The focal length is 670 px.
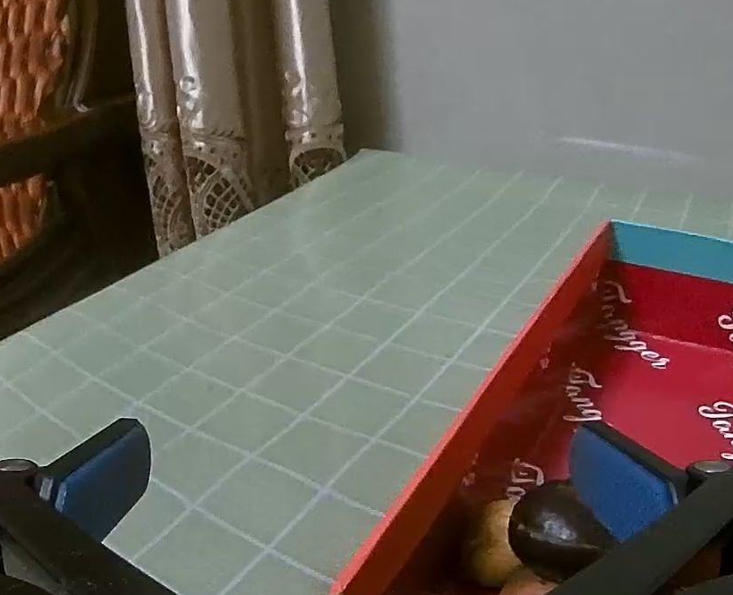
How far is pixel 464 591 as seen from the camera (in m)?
0.19

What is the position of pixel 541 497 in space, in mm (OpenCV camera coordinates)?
(45, 53, 166)

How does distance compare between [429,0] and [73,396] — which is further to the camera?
[429,0]

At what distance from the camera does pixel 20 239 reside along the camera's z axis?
781 millimetres

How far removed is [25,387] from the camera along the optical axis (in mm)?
309

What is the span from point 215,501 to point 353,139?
0.54 meters

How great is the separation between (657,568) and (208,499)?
19.8 cm

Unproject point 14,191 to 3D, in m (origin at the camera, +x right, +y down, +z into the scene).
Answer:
(-0.448, -0.132, 0.763)

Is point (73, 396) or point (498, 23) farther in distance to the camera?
point (498, 23)

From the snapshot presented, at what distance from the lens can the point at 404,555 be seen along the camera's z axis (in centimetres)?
16.0

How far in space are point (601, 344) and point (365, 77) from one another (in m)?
0.47

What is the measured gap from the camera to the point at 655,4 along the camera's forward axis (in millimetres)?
484

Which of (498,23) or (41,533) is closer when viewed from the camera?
(41,533)

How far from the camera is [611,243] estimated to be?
0.997ft

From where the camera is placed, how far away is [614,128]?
21.75 inches

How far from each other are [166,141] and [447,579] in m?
0.56

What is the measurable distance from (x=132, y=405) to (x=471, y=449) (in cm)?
17.1

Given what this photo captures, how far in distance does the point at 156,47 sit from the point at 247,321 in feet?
1.25

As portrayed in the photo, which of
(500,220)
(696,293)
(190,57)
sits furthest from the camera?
(190,57)

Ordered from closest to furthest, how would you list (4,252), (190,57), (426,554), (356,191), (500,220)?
(426,554), (500,220), (356,191), (190,57), (4,252)

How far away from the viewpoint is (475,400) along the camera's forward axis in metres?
0.19

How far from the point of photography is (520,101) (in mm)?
597

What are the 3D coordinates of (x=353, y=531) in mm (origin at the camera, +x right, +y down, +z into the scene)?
(-5, 81, 222)
